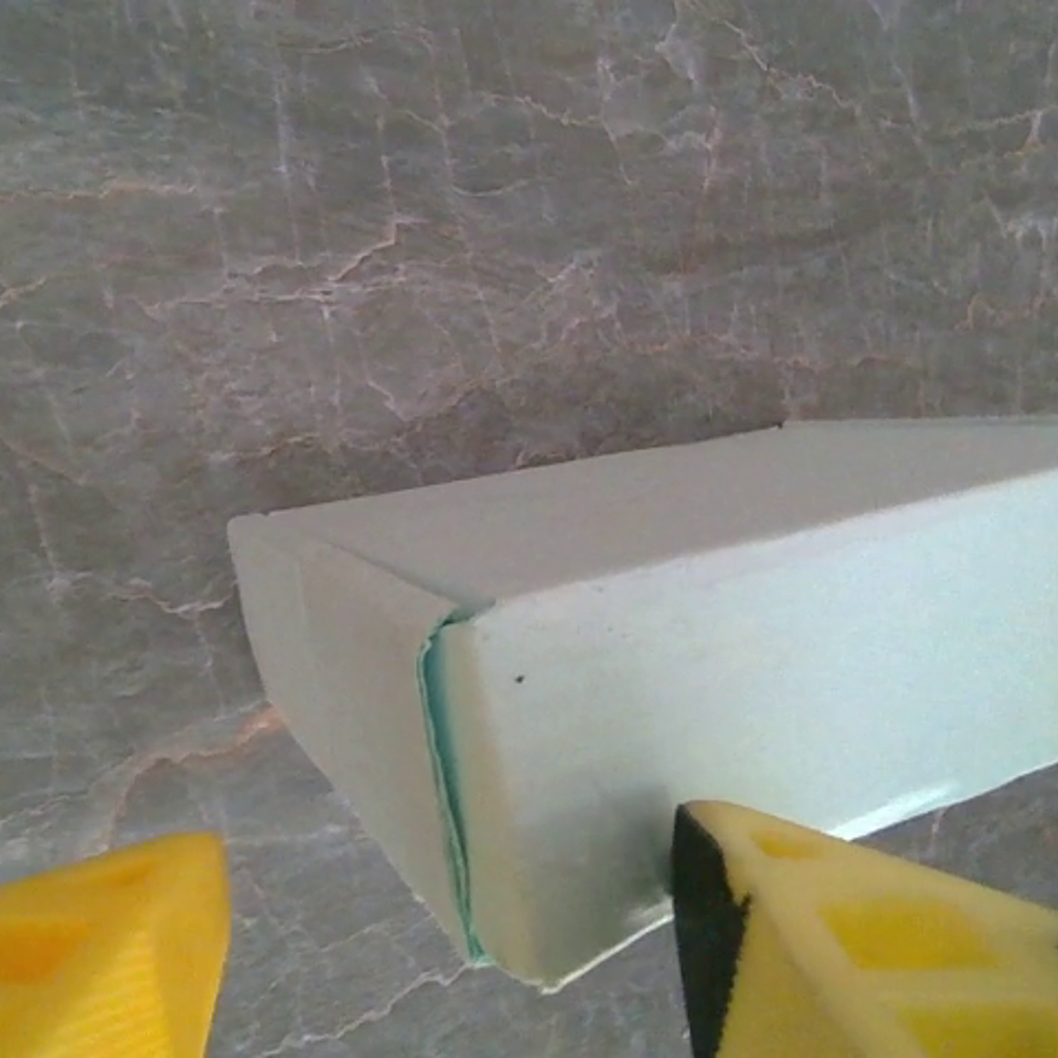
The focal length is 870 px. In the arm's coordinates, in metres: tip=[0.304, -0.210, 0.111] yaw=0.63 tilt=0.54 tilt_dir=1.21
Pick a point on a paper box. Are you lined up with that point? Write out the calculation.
Paper box: at (832, 627)
Spot straight below the gripper: (435, 843)
Gap right in the image ≈ 0.050 m
Gap up in the image ≈ 0.019 m
Image right, in the arm's axes = (cos(yaw), sin(yaw)) = (cos(0.63), sin(0.63)) = (0.808, 0.589)
Image up, in the arm's axes = (-sin(yaw), cos(yaw)) = (-0.589, 0.808)
Move = gap right · image right + gap up · image up = 0.050 · (0.808, 0.589) + 0.019 · (-0.589, 0.808) = (0.029, 0.045) m
Goal = tip + move = (0.304, -0.210) + (0.029, 0.045) = (0.333, -0.165) m
Length of the move = √(0.029² + 0.045²) = 0.054 m
Lined up (within 0.02 m)? 0.054 ≥ 0.02, so no
